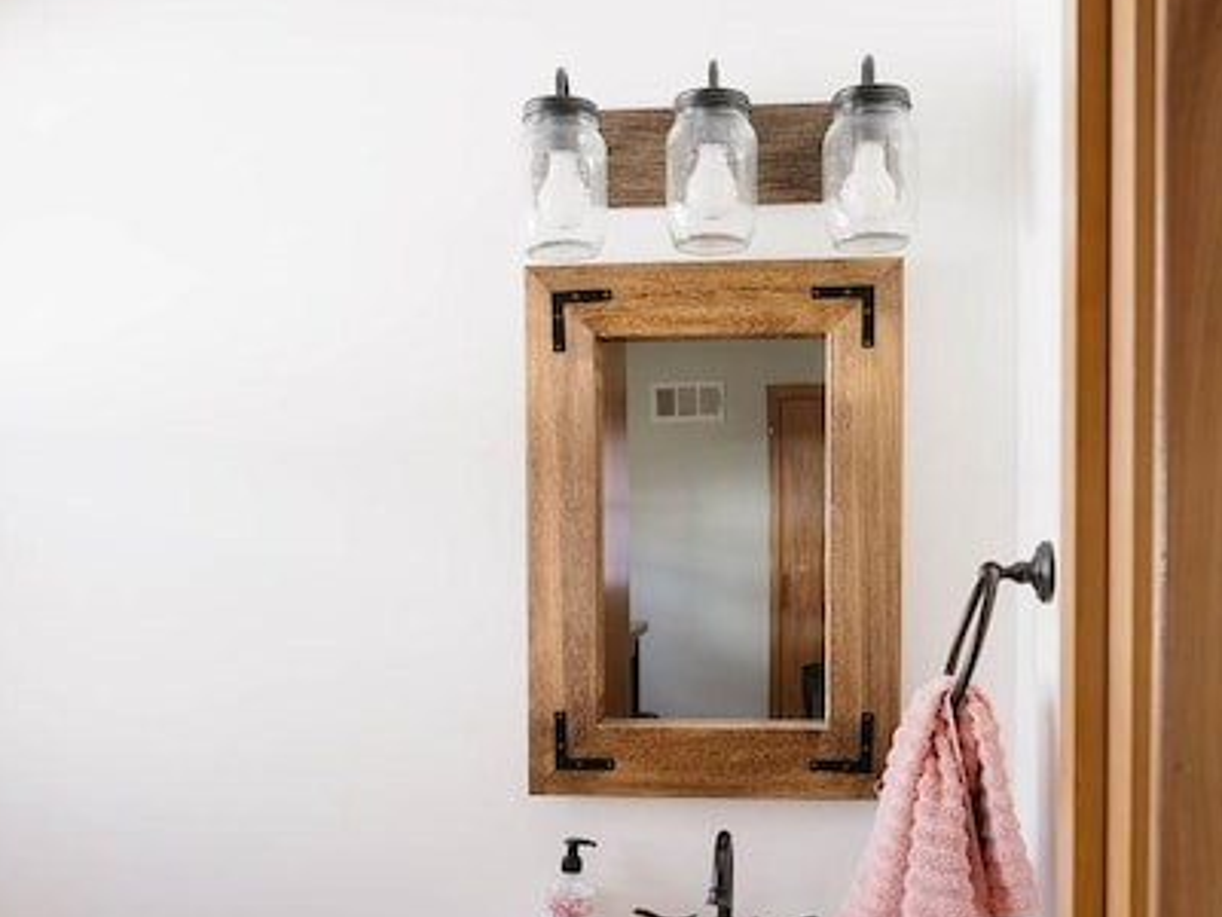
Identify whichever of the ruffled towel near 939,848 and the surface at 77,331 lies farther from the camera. The surface at 77,331, by depth.
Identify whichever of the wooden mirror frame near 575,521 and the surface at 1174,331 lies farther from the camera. The wooden mirror frame near 575,521, by depth.
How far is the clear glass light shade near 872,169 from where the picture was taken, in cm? Around 118.8 cm.
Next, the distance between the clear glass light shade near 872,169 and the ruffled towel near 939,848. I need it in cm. Close to 65.7 cm.
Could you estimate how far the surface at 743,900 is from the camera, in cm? 130.4 cm from the camera.
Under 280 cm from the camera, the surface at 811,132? Yes.
